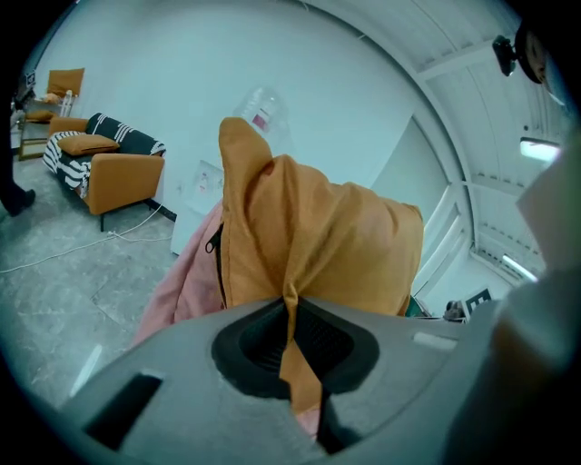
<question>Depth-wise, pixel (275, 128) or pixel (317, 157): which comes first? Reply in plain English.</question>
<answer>Of pixel (275, 128) and pixel (317, 157), the shallower in depth is pixel (275, 128).</answer>
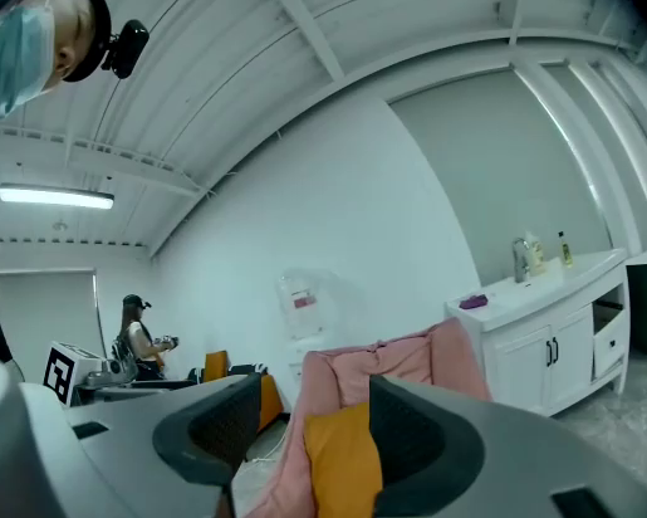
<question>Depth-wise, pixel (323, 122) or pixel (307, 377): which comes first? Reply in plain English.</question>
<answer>Of pixel (323, 122) and pixel (307, 377), the shallower in depth is pixel (307, 377).</answer>
